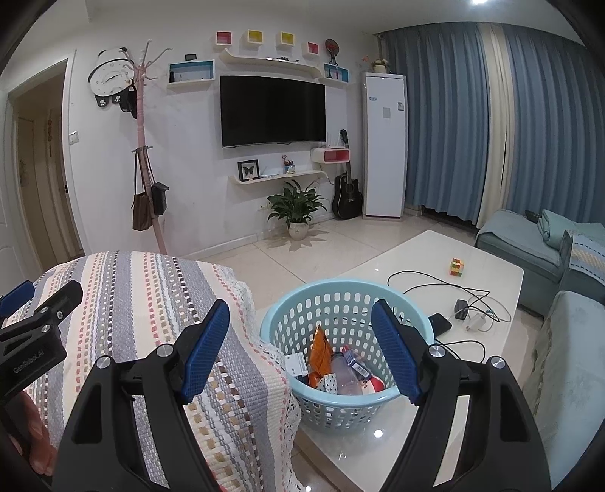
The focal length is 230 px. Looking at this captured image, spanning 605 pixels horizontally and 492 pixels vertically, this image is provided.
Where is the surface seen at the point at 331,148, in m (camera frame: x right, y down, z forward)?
(0.282, -0.971, 2.172)

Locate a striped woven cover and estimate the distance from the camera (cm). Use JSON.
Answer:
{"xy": [151, 303], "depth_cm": 25.5}

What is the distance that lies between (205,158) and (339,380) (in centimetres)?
178.6

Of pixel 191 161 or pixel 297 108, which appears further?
pixel 297 108

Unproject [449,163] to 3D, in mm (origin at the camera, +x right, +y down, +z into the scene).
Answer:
(1606, -915, 2085)

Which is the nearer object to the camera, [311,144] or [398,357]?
[398,357]

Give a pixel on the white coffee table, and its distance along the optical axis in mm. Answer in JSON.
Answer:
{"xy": [488, 261], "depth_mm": 910}

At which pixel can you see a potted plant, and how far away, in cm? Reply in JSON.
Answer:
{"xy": [297, 212], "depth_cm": 197.7}

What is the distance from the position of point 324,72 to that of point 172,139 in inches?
64.10

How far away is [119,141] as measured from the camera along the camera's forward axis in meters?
1.165

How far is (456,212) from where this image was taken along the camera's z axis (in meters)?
2.202

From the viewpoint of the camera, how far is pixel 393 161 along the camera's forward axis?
227.8 cm

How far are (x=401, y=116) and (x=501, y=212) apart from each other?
4.629ft

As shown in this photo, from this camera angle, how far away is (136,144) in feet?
4.123

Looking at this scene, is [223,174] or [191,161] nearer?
[191,161]

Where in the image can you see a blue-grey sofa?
(529, 242)

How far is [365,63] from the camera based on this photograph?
210.4 cm

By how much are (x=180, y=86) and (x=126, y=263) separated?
1682 mm

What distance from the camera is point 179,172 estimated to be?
1.555 m

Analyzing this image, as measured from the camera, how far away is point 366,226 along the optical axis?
2439 millimetres

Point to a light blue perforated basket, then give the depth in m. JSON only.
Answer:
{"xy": [340, 303], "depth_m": 0.450}

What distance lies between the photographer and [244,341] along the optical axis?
9.56 inches

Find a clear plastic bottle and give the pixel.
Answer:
[346,373]
